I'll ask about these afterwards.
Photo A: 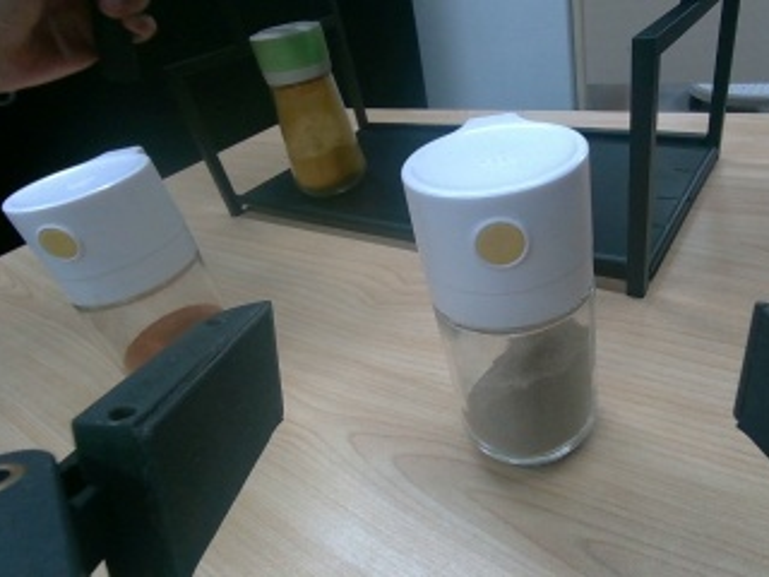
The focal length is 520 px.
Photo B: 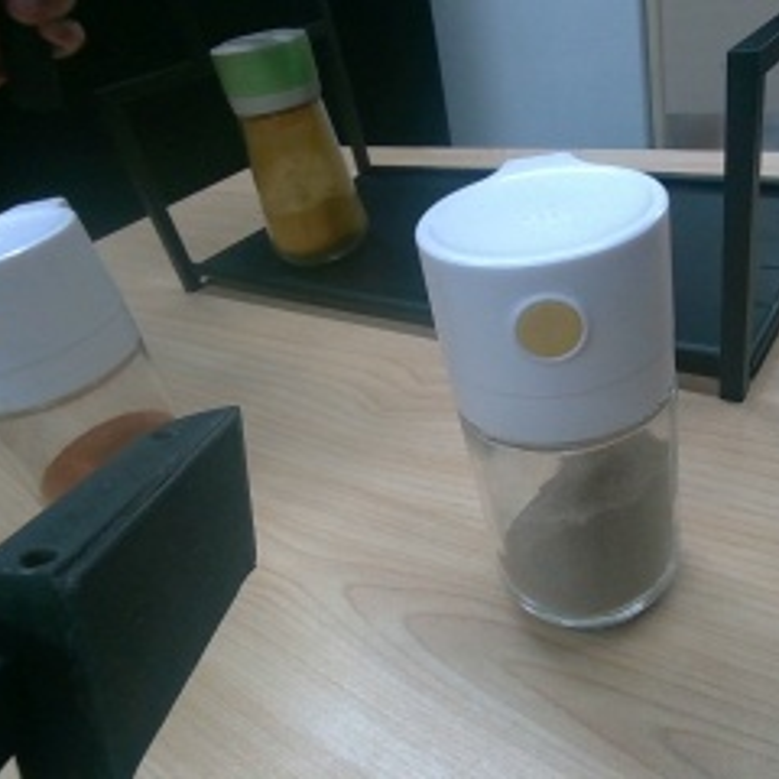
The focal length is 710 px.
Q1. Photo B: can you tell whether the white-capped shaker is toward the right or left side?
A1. right

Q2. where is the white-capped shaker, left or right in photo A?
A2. right

